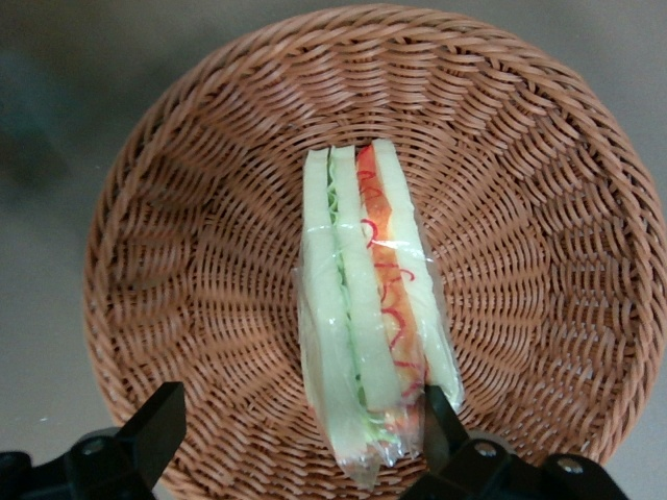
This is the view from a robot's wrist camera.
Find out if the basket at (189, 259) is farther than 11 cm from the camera Yep.
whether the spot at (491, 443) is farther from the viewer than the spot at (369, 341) Nope.
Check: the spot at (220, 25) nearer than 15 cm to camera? Nope.
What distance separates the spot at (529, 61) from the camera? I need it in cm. Approximately 18 cm.
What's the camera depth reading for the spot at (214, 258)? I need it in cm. Approximately 24 cm.
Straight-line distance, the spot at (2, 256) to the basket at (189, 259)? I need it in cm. Approximately 12 cm.
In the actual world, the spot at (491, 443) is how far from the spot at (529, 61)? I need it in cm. Approximately 17 cm.
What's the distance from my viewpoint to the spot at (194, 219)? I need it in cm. Approximately 24 cm.
